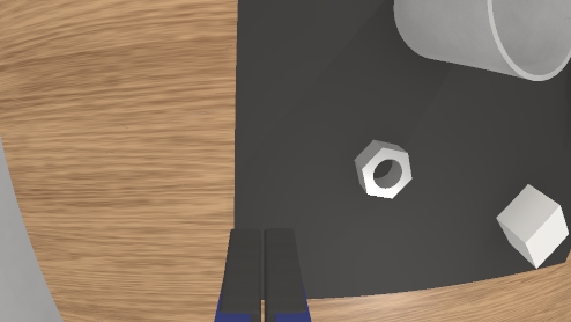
- fingertips → the cube at pixel (533, 225): 299 mm
- the nut at pixel (393, 176) lateral side relative to the gripper: Right
- gripper aim correction toward the mug at pixel (521, 11): 172 mm right, 95 mm up
- TCP to the mug at pixel (521, 11) along tool axis: 106 mm
